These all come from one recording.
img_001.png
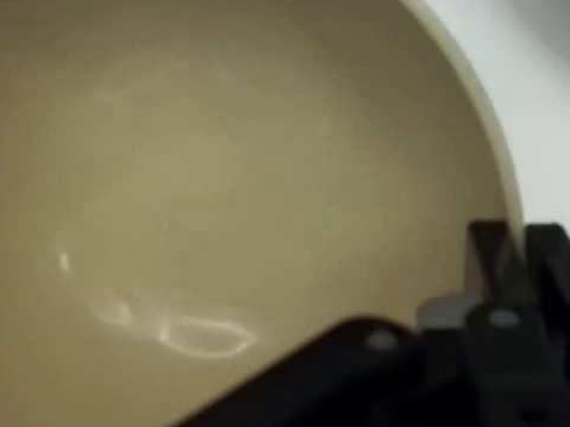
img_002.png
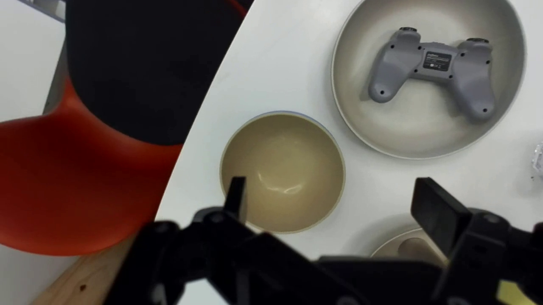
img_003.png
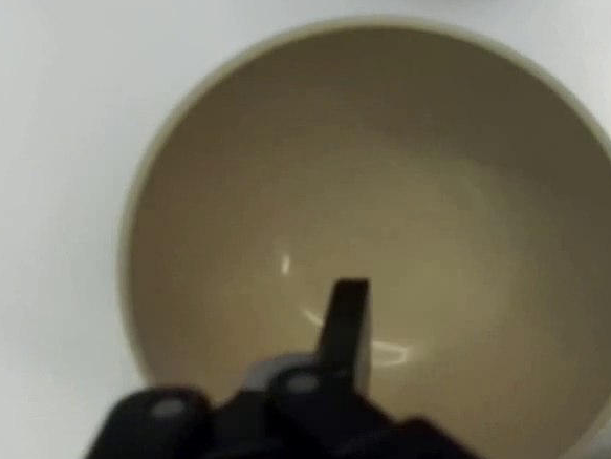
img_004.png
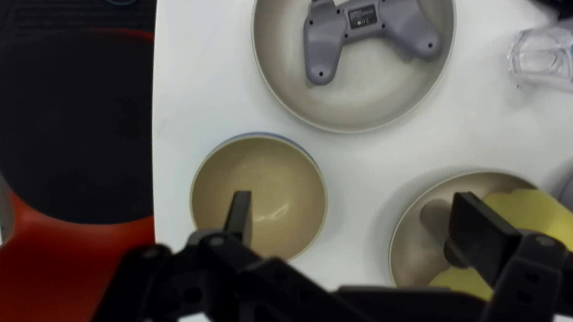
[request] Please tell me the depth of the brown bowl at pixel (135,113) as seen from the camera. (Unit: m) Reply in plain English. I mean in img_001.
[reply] About 0.233 metres from the camera.
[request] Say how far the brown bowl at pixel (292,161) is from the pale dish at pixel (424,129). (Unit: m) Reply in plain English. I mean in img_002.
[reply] Somewhere around 0.182 metres.
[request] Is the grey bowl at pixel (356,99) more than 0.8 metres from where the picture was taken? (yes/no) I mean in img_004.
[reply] no
